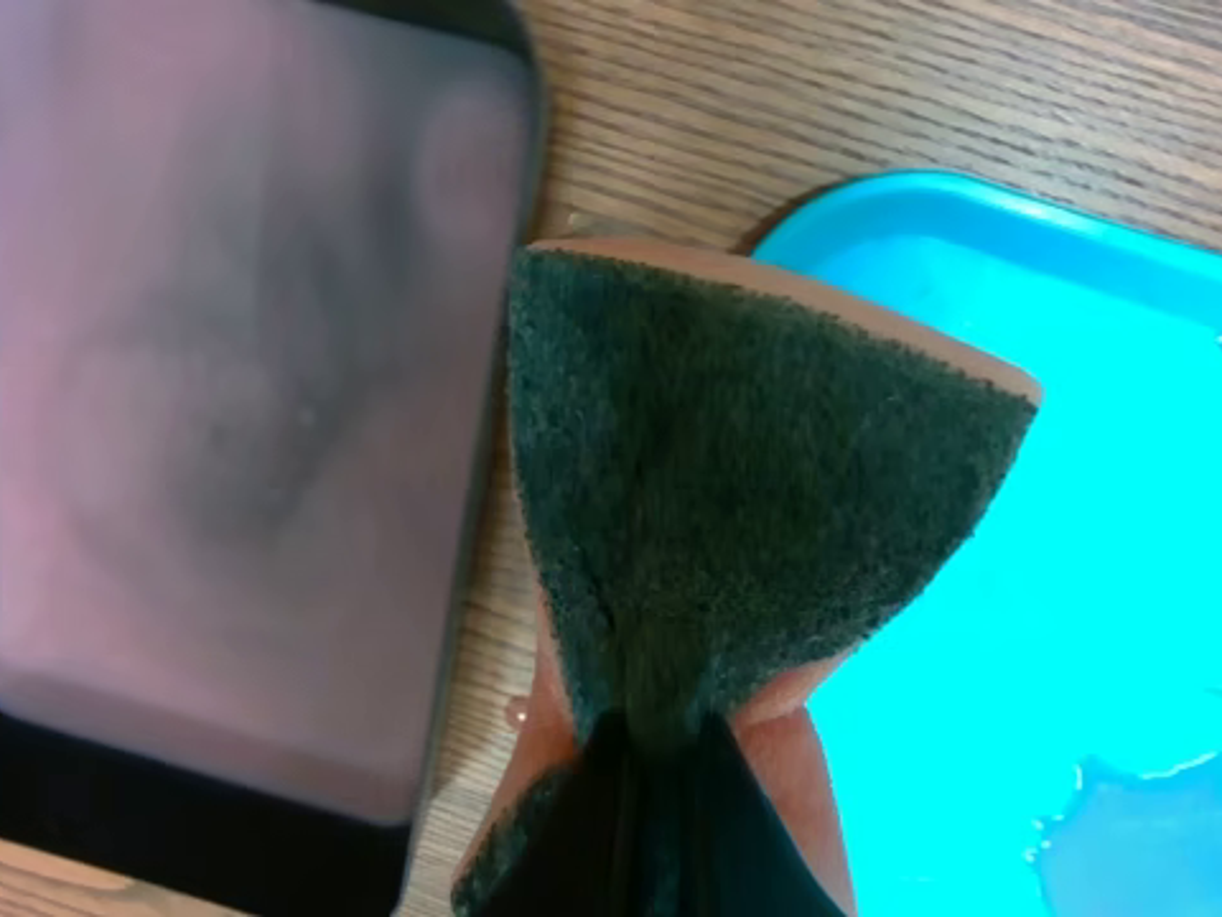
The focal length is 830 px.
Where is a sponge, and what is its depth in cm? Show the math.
Pixel: (770, 436)
Endpoints: (520, 499), (989, 499)
Size in the image = 989 - 520 = 469 px
True size ≈ 5.4 cm
Distance = focal length × true size / size in the image = 830 × 5.4 / 469 = 9.6 cm
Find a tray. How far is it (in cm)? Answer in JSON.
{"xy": [1195, 602], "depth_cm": 23.0}
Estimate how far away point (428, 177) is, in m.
0.23
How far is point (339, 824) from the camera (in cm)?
28.8
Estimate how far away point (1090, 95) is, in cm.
20.3
